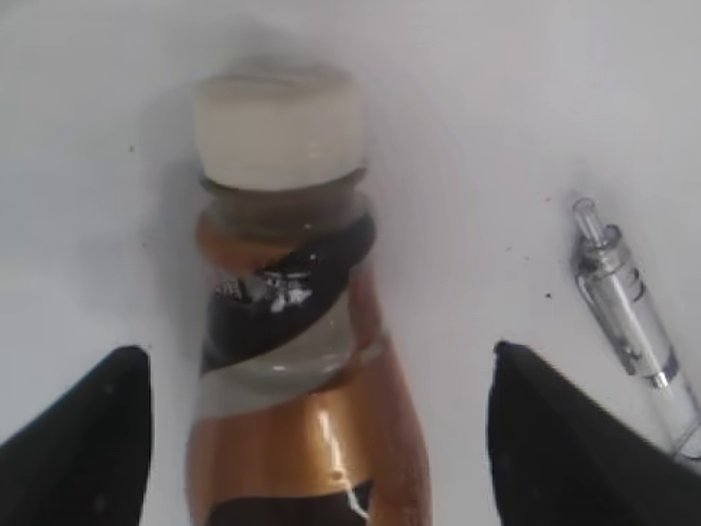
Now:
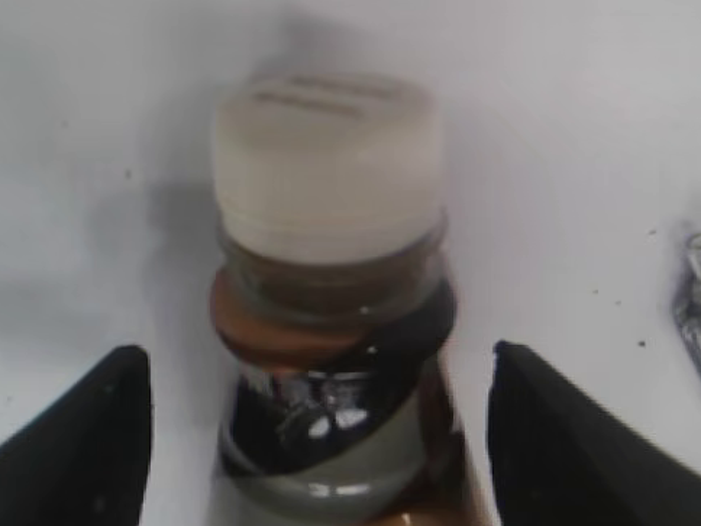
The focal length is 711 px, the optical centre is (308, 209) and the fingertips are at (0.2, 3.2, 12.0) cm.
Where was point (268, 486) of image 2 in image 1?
[240, 369]
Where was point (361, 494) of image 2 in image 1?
[309, 370]
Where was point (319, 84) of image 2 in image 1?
[269, 69]
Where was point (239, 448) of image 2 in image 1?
[218, 346]
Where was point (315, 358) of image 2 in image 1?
[269, 260]
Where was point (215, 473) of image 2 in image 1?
[200, 376]
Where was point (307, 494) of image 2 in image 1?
[269, 373]
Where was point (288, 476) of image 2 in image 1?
[254, 359]
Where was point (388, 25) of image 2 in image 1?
[326, 32]
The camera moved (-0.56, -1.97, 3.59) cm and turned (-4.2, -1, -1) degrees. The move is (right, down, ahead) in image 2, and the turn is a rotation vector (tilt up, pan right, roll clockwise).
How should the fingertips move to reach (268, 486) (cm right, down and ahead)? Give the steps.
In image 1: (240, 369)
Lens distortion: small
Corrected for the turn = (240, 369) rotated by (4.2, 1, 1) degrees = (251, 314)
Parallax in y = 314 - 486 = -172 px
Pixels from centre = 314 - 209 = 105 px
Depth = (focal length · move down - pixels from centre · move ahead) / parallax = (711 · (-1.97) - 105 · 3.59) / (-172) = (-1400.67 - 376.95) / (-172) = -1777.62 / (-172) = 10.3 cm
Right of the camera = (x - centre x) · depth / focal length = (268 - 308) · 10.3 / 711 = -0.6 cm
Down from the camera = (y - centre y) · depth / focal length = (486 - 209) · 10.3 / 711 = 4.0 cm
Offset = (right, down, depth) - fingertips = (-0.6, 4.0, 10.3) - (0.2, 3.2, 12.0) = (-0.8, 0.8, -1.7) cm
Between the fingers? yes
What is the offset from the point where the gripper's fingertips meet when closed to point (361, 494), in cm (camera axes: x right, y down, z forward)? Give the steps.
In image 1: (309, 370)
Lens distortion: small
Corrected for the turn = (309, 370) rotated by (4.2, 1, 1) degrees = (319, 316)
Parallax in y = 316 - 494 = -178 px
Pixels from centre = 316 - 209 = 107 px
Depth = (focal length · move down - pixels from centre · move ahead) / parallax = (711 · (-1.97) - 107 · 3.59) / (-178) = (-1400.67 - 384.13) / (-178) = -1784.8 / (-178) = 10.0 cm
Right of the camera = (x - centre x) · depth / focal length = (361 - 308) · 10.0 / 711 = 0.7 cm
Down from the camera = (y - centre y) · depth / focal length = (494 - 209) · 10.0 / 711 = 4.0 cm
Offset = (right, down, depth) - fingertips = (0.7, 4.0, 10.0) - (0.2, 3.2, 12.0) = (0.5, 0.8, -2.0) cm
Between the fingers? yes
